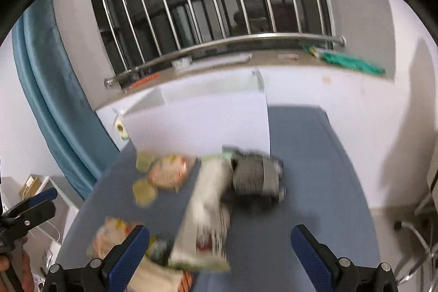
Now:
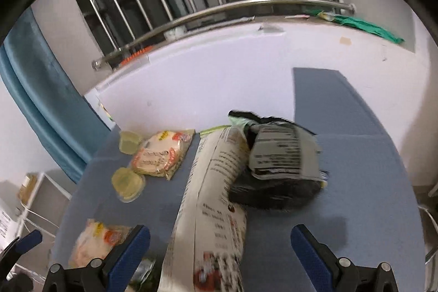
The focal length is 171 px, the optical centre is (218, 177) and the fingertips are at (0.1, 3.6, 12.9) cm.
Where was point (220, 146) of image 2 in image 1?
[215, 171]
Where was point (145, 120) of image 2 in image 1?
[158, 144]
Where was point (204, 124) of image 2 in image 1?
[204, 152]
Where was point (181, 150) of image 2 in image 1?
[186, 171]
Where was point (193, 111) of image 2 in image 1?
[197, 141]
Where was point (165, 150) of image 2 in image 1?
[174, 170]
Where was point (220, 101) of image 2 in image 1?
[216, 135]
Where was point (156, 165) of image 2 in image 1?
[167, 180]
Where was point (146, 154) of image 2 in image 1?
[159, 172]
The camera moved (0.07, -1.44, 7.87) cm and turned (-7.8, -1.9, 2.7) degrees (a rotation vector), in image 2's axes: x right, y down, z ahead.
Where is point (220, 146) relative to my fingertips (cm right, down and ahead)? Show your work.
Same point in image 1: (215, 171)
Lens distortion: small
Without the rotation = (215, 171) rotated by (7.8, 1.9, -2.7) degrees = (220, 147)
Shift in y = 147 - 146 = 1 px, too small to triangulate
Depth ≈ 14.3 cm
Right of the camera = (x - centre x) · depth / focal length = (220 - 218) · 14.3 / 171 = 0.2 cm
Down from the camera = (y - centre y) · depth / focal length = (146 - 177) · 14.3 / 171 = -2.6 cm
From the fingertips = (right, down, depth) - fingertips = (0.2, -2.6, 14.3) - (0.1, 3.6, 12.9) = (0.1, -6.2, 1.4) cm
Between the fingers? no
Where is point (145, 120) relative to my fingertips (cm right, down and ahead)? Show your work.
Same point in image 1: (158, 144)
Lens distortion: too large to triangulate
Depth ≈ 23.2 cm
Right of the camera ≈ -11.0 cm
Down from the camera ≈ -8.6 cm
From the fingertips = (right, down, depth) - fingertips = (-11.0, -8.6, 23.2) - (0.1, 3.6, 12.9) = (-11.1, -12.2, 10.3) cm
Between the fingers? no
